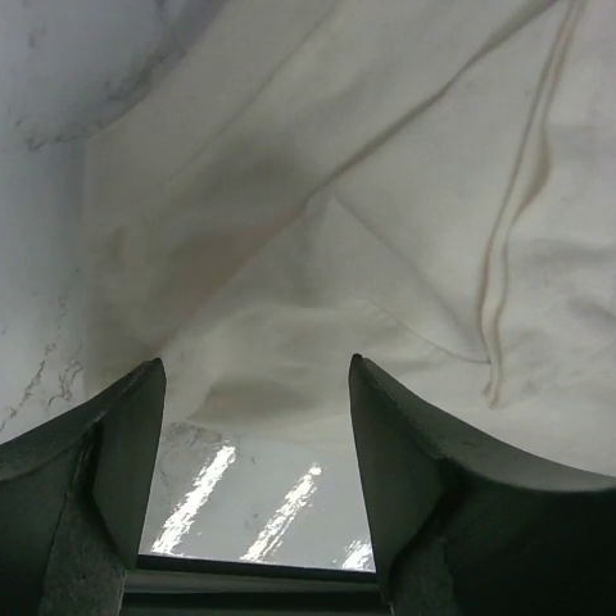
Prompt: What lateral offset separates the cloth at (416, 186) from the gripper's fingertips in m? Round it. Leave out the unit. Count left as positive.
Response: -0.06

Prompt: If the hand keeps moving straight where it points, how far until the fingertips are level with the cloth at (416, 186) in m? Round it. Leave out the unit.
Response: 0.07

